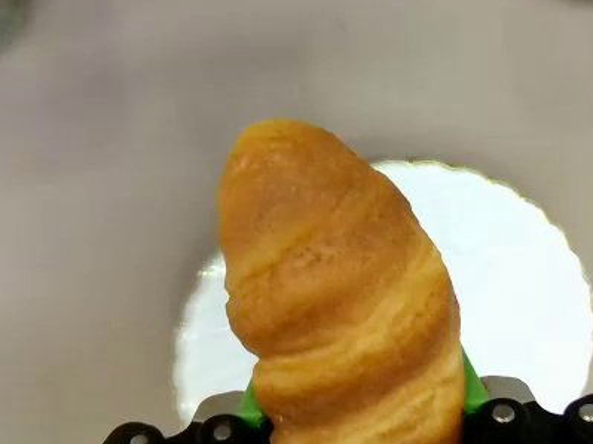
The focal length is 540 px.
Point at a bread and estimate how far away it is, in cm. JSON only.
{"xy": [342, 302], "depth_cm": 9.9}
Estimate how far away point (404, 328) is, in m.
0.102
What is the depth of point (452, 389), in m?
0.105
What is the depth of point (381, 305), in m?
0.101
